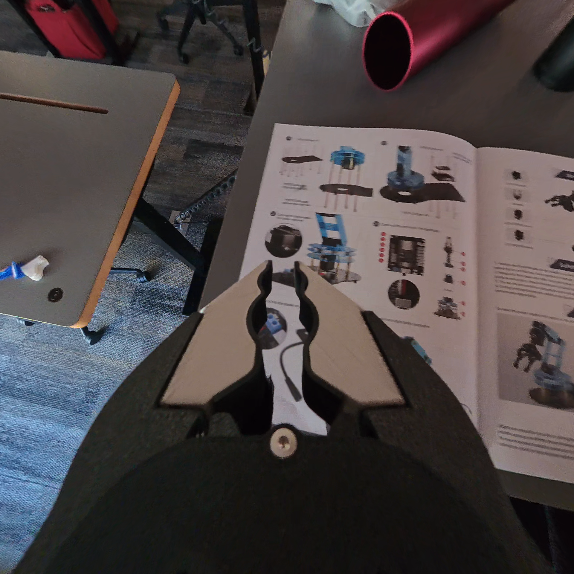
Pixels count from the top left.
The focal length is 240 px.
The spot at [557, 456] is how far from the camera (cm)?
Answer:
17.9 cm
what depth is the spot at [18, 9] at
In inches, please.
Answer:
58.8 in
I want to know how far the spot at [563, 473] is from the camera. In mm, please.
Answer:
176 mm
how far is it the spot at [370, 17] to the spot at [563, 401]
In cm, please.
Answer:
41.6 cm
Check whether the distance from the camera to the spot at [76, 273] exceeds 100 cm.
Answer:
no
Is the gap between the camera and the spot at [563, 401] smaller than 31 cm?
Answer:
yes
